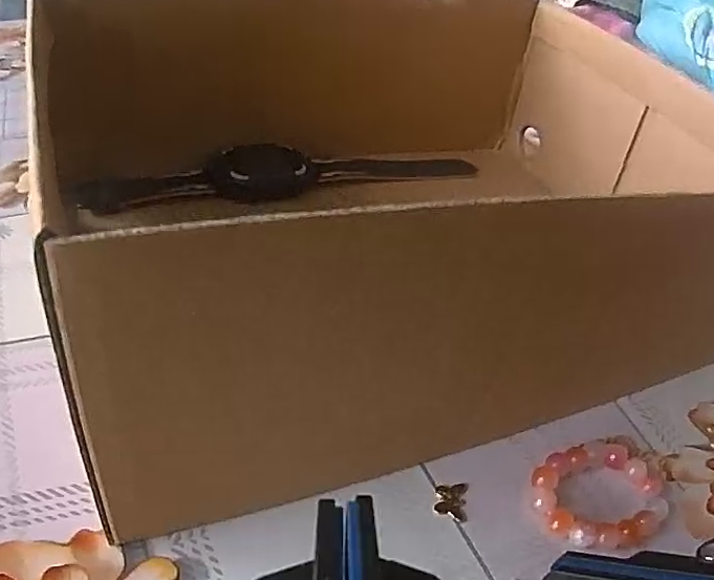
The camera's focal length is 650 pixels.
Of the black watch at pixel 265,172 and the spot at 112,316, the one farther from the camera is the black watch at pixel 265,172.
distance from the spot at 607,26 to the spot at 362,537 is roughly 85 centimetres
The estimated depth of the spot at 6,326 from the camera is 24 centimetres.
Relative to the camera, the spot at 131,454 sits at a depth of 15 centimetres.
The camera is separated from the spot at 607,26 by 77 centimetres.
